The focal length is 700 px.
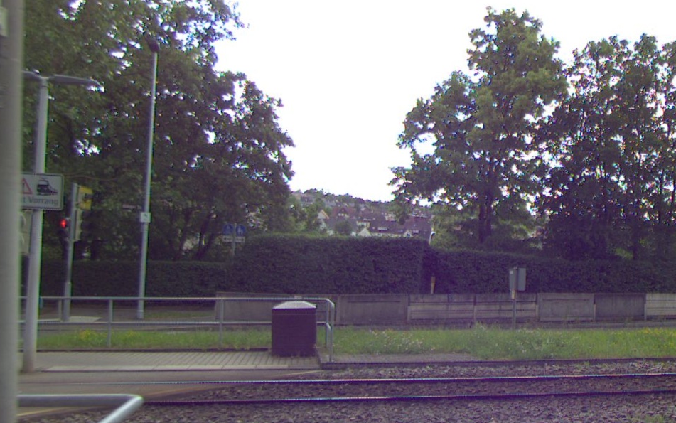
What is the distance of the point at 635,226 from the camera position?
25209 millimetres

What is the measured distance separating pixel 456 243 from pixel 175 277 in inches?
409

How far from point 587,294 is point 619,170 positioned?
5.35m

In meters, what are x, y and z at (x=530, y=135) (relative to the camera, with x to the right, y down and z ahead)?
(7.02, -2.70, 25.05)

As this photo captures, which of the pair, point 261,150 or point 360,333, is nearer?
point 360,333

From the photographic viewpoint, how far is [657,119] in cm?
2541

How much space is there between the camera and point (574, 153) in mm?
24290

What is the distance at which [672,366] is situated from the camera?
10.1m

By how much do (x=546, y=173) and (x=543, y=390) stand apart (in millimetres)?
18774

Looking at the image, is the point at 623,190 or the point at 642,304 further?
the point at 623,190

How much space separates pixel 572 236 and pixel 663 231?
4010mm

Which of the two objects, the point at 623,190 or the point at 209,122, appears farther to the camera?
the point at 209,122

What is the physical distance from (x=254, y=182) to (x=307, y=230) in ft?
11.3

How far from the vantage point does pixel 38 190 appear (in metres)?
10.9

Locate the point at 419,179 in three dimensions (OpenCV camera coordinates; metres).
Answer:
(3.34, -1.24, 28.35)

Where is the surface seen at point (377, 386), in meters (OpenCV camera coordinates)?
(0.51, 2.14, 8.84)

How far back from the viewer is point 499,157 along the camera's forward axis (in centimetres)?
2629

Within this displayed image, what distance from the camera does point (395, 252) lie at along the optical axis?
25.1m

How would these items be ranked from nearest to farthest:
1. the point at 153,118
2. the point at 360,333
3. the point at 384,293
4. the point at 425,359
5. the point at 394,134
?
the point at 425,359 → the point at 360,333 → the point at 384,293 → the point at 153,118 → the point at 394,134

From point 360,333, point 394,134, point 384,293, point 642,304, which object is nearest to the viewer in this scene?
point 360,333

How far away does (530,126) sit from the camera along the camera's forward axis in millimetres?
24998

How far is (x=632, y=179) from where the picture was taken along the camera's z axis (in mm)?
24173

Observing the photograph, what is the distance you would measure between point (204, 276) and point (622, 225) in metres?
15.2
